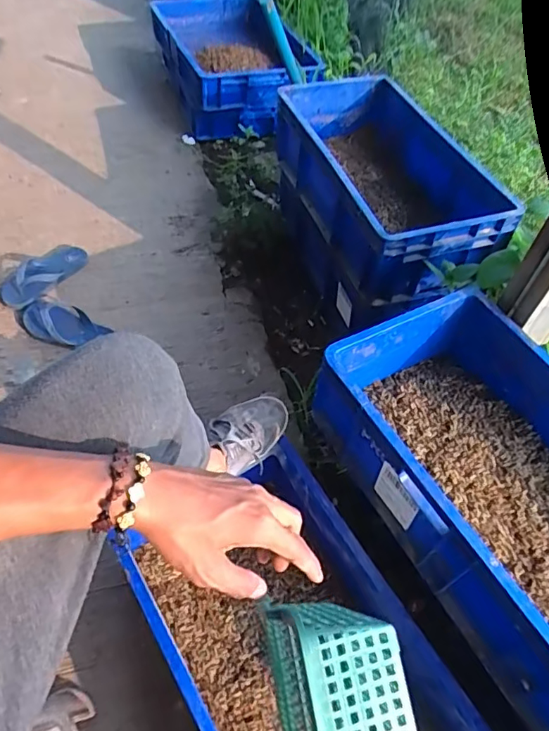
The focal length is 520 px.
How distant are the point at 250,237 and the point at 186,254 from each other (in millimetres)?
206

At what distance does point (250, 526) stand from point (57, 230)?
1.34m

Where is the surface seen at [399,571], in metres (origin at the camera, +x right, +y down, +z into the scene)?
(0.234, 0.386, 0.966)

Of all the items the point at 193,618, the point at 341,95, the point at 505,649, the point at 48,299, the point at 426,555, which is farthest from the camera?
the point at 341,95

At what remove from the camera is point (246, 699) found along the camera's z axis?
2.608ft

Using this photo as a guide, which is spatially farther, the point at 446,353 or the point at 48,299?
the point at 48,299

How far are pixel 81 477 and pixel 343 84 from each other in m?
1.42

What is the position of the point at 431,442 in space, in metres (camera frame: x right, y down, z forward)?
(0.268, 0.131, 0.880)

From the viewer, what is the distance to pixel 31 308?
1.29 metres

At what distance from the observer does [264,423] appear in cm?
88.4

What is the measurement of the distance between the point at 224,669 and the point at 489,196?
110.1cm

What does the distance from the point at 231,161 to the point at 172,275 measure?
515 mm

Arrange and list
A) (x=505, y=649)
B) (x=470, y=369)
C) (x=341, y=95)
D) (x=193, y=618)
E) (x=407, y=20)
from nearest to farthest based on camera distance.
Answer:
(x=505, y=649)
(x=193, y=618)
(x=470, y=369)
(x=341, y=95)
(x=407, y=20)

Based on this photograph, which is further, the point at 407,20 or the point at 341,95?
the point at 407,20

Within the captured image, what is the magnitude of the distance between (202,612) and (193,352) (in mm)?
612

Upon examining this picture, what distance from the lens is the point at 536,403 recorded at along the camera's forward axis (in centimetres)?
89.7

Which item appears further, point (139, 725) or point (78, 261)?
point (78, 261)

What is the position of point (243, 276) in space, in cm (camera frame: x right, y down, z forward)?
(-8.9, -25.4, 147.3)

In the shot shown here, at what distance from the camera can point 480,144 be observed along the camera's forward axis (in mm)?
1535

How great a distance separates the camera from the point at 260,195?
1.68 m

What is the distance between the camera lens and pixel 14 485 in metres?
0.33

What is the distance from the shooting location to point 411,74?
2.07m

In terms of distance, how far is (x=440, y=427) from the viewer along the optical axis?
35.41 inches
